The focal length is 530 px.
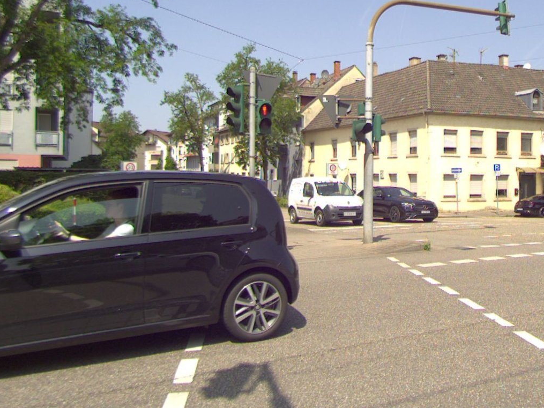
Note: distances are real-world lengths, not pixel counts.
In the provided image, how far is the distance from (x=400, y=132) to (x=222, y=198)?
32550 mm

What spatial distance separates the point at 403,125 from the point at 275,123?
14.6 metres

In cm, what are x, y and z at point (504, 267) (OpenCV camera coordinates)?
(376, 101, 819)

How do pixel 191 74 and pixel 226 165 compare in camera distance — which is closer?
pixel 191 74

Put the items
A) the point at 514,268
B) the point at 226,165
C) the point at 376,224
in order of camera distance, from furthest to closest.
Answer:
the point at 226,165, the point at 376,224, the point at 514,268

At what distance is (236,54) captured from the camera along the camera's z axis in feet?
153

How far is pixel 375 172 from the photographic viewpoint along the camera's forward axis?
3923cm

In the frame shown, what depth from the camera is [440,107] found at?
32.6 meters

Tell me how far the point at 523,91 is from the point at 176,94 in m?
45.7

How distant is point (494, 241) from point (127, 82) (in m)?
18.3

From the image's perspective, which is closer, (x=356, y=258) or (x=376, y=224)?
(x=356, y=258)

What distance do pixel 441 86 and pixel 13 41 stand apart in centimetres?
2552

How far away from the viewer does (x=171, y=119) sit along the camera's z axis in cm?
6992

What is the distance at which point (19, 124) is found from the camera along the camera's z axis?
44.1 m

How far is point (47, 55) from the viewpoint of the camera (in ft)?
74.5

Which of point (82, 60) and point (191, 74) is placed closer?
point (82, 60)

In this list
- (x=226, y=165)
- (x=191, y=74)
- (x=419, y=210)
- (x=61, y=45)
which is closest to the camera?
(x=419, y=210)

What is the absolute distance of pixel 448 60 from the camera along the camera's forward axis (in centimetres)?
3945

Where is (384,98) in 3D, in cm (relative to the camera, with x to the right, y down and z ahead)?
(867, -780, 3955)

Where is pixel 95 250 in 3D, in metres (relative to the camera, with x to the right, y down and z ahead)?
(-1.35, 0.34, 4.47)

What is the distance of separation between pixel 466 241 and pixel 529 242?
144 cm

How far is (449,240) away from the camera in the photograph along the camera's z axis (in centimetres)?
1205

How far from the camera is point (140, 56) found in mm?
23863
